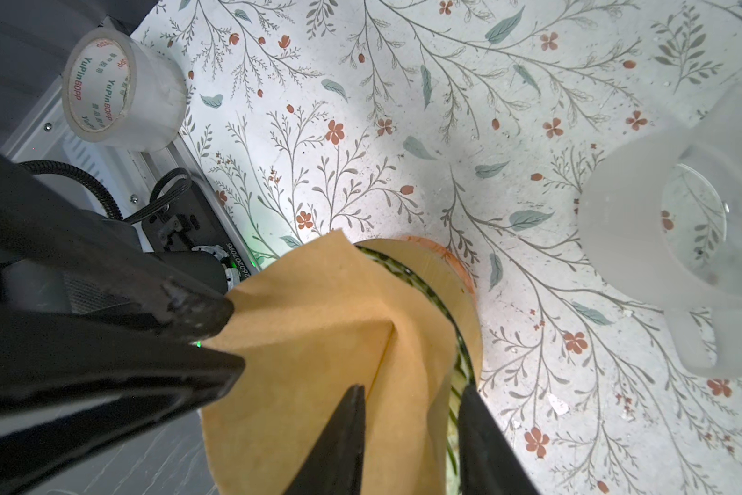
Getting the fingertips onto the dripper at pixel <728, 203> requires moving 212 mm right, 5 mm up and 128 mm forward.
Aligning the TCP with the frosted plastic jug at pixel <709, 222> requires a shift to the right.
In the gripper's forward direction, the gap from the tips to the frosted plastic jug at pixel <709, 222> measures 125 mm.
